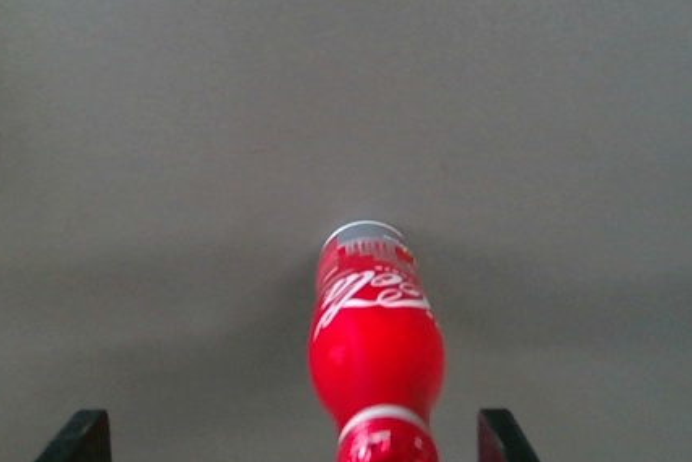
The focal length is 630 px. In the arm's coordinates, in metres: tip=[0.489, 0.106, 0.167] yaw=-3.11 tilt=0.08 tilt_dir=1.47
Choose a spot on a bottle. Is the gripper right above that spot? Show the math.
Bottle: at (375, 360)
Where the gripper would land: (312, 238)
Gap right in the picture: about 0.024 m
Gap up in the picture: about -0.001 m
Picture right, in the arm's axes = (cos(yaw), sin(yaw)) = (cos(-3.11), sin(-3.11)) = (-1.000, -0.032)
Picture up, in the arm's axes = (-sin(yaw), cos(yaw)) = (0.032, -1.000)
Move = gap right * picture right + gap up * picture up = 0.024 * (-1.000, -0.032) + (-0.001) * (0.032, -1.000) = (-0.024, 0.000) m
Goal = tip + move = (0.489, 0.106) + (-0.024, 0.000) = (0.465, 0.106) m
Distance to move = sqrt((-0.024)^2 + 0.000^2) = 0.024 m
Lined up (within 0.02 m)? 0.024 >= 0.02, so no
